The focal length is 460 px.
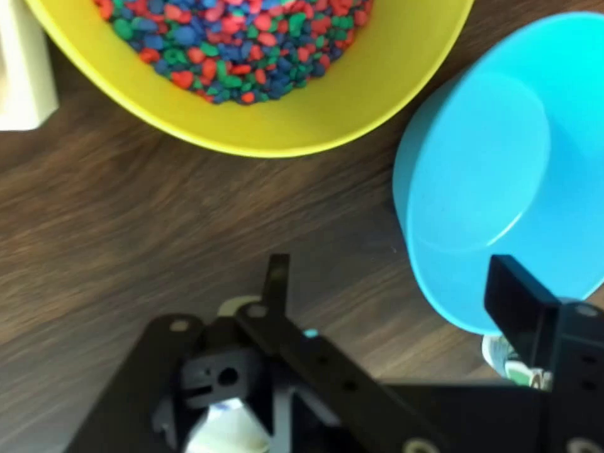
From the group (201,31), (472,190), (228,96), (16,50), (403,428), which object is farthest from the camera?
(472,190)

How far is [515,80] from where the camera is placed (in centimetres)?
28.5

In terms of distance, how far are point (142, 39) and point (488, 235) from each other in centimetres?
25.1

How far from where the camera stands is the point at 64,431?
27.0 cm

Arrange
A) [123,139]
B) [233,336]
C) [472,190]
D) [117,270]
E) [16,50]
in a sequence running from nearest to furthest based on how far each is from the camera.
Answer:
[233,336] → [16,50] → [123,139] → [117,270] → [472,190]

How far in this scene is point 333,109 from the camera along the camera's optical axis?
203 millimetres

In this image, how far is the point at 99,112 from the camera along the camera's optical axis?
21.7cm

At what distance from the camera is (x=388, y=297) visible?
320mm

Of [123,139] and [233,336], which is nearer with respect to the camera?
[233,336]

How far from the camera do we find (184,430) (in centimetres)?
10.1

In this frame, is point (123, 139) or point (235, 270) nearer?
point (123, 139)

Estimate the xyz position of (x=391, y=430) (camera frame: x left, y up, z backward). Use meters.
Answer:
(-0.014, -0.032, -0.072)

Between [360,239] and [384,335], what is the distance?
8.2 cm

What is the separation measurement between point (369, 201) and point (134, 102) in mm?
164

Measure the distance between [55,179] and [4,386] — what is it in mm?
120

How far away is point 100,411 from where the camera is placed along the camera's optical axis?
0.085 m

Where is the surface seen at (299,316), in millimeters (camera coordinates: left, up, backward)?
(2, -58, -299)

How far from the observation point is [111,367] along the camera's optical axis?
0.267 meters

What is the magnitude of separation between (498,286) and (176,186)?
0.163 m

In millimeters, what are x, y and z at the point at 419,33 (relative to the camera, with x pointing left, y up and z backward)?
(-52, 85, -203)

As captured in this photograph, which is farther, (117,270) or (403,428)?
(117,270)

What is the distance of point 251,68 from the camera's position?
0.202 m

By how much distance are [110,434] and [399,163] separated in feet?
0.688
